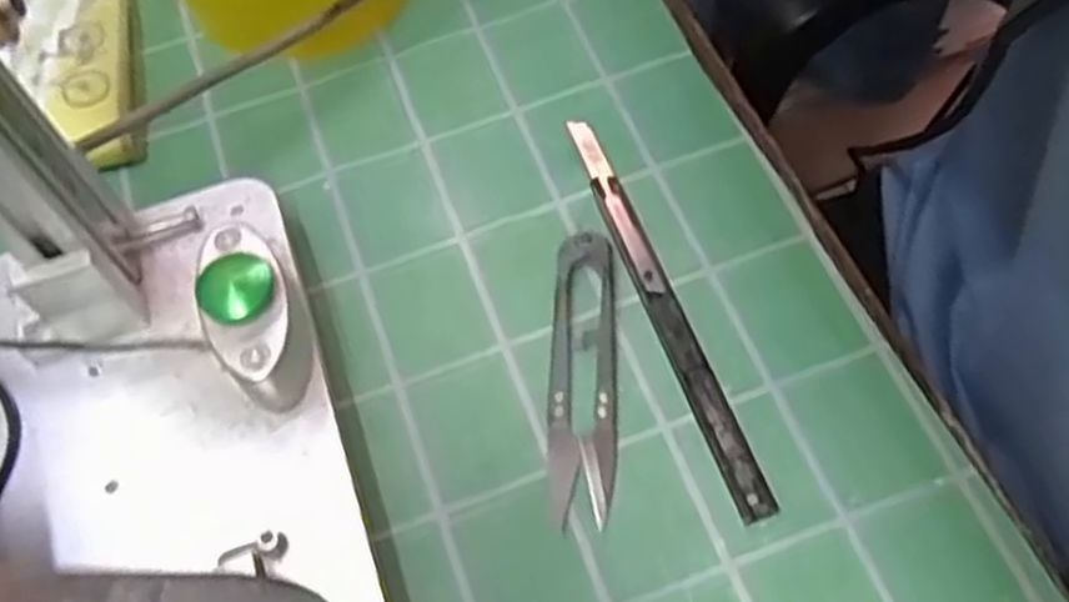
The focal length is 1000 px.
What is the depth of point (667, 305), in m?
0.337
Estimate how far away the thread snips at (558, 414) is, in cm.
33.0
